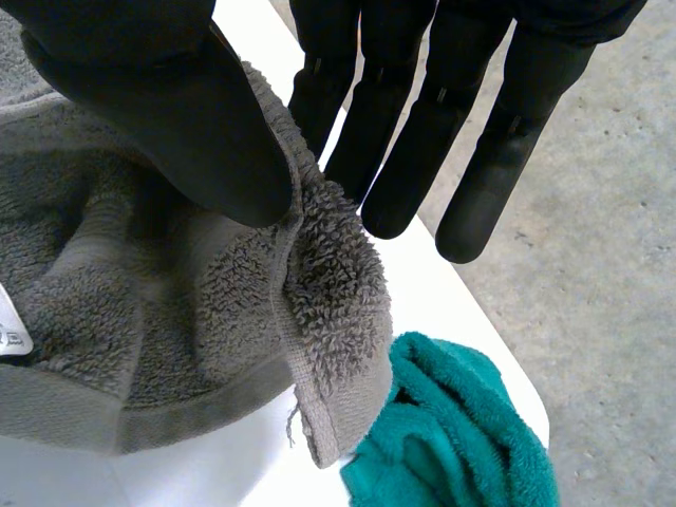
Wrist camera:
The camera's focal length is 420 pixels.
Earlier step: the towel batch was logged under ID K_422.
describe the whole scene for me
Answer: A black robotic hand is at a grey terry towel on a white surface. A crumpled teal towel lies nearby at the bottom of the view. Speckled grey floor shows past the edge of the surface on the right.
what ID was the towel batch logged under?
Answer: K_422
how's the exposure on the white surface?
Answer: It's overexposed, with the white blown out in places.
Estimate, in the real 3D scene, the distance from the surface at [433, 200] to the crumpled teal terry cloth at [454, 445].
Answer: 444 mm.
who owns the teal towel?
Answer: Can't tell from the photo.
